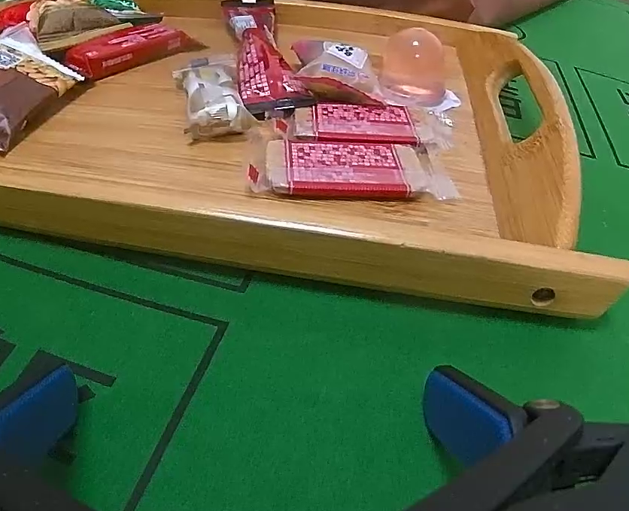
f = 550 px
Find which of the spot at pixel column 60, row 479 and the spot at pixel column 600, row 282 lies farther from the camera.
The spot at pixel column 600, row 282.
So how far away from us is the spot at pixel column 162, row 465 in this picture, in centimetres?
Approximately 14 centimeters.
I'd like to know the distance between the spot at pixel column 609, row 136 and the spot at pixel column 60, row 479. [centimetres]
Approximately 34 centimeters.
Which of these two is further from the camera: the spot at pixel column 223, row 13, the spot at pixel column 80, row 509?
The spot at pixel column 223, row 13.
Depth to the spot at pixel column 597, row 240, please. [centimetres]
Approximately 23 centimeters.
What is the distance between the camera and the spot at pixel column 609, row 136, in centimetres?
Approximately 31 centimeters.
